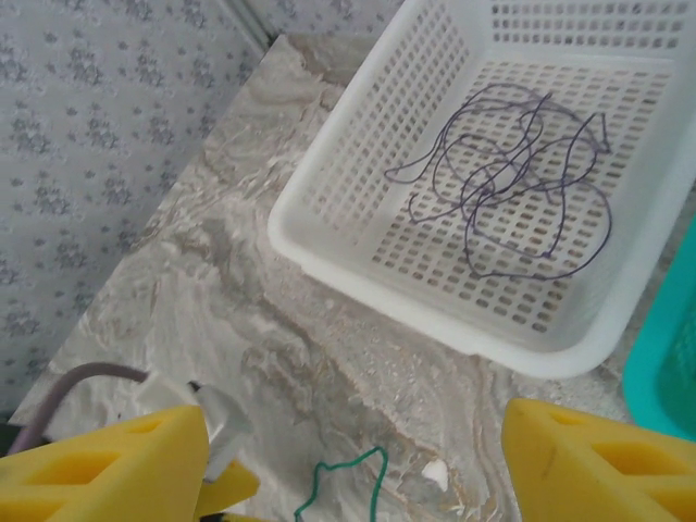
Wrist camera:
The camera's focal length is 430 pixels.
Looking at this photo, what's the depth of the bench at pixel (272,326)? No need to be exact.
44 cm
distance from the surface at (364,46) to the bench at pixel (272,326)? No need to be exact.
39 cm
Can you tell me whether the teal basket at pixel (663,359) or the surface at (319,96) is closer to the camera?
The teal basket at pixel (663,359)
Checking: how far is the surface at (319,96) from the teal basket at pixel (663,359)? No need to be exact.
49 cm
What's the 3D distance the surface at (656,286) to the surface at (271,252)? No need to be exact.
36 cm
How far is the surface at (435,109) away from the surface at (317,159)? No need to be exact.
16 cm
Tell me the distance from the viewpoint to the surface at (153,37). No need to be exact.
61 cm
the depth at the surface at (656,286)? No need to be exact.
30 cm
